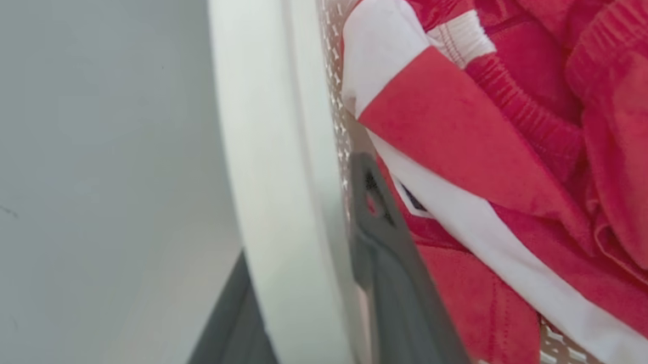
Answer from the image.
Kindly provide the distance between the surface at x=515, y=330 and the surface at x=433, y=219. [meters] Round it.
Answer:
0.05 m
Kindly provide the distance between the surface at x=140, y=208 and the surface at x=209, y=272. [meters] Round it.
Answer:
0.05 m
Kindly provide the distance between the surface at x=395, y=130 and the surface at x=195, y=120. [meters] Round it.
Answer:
0.13 m
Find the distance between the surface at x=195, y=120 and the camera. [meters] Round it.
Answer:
0.22 m
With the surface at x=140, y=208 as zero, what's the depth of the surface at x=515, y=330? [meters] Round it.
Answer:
-0.08 m
